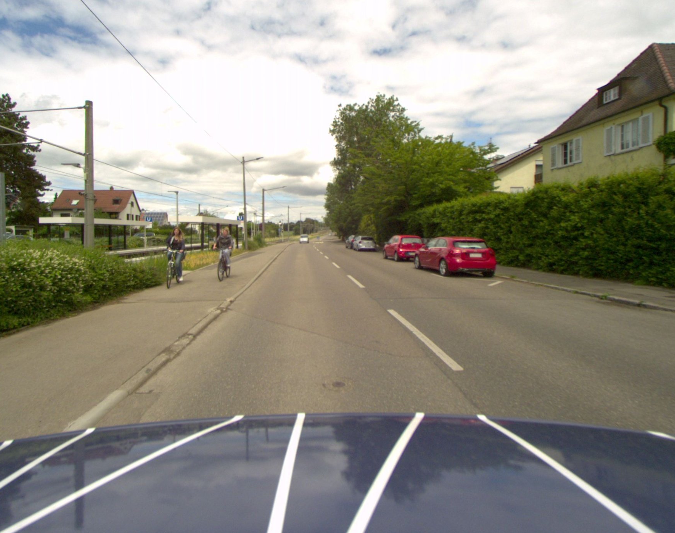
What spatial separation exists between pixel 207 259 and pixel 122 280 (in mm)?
12410

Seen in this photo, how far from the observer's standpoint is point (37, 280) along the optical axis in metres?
5.64

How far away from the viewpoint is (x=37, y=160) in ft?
129

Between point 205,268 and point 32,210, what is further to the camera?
point 32,210

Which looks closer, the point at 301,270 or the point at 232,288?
the point at 232,288

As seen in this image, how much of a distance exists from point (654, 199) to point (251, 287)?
11.1 meters

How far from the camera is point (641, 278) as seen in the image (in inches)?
406

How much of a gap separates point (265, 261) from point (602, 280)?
14657 mm

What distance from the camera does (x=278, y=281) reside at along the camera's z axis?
12.6m

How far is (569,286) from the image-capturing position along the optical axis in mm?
11245

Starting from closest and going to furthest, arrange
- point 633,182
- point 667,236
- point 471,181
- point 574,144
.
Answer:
point 667,236, point 633,182, point 574,144, point 471,181

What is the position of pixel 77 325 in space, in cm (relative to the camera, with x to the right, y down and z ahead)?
(-498, 113, 630)

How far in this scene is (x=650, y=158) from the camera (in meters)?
17.7

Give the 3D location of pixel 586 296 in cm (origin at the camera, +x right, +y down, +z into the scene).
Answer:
(614, 70, 961)

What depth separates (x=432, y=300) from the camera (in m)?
8.88

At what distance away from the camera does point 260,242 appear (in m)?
42.6

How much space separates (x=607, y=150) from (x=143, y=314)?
23339 millimetres

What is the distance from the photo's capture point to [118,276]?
839 cm

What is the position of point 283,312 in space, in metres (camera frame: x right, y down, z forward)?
(-1.23, 0.97, 7.59)

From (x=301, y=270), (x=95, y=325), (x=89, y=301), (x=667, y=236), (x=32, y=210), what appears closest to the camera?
(x=95, y=325)

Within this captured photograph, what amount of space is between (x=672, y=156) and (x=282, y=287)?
18.1 meters

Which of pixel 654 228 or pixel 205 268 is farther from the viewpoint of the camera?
pixel 205 268

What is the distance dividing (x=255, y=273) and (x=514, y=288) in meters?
9.21
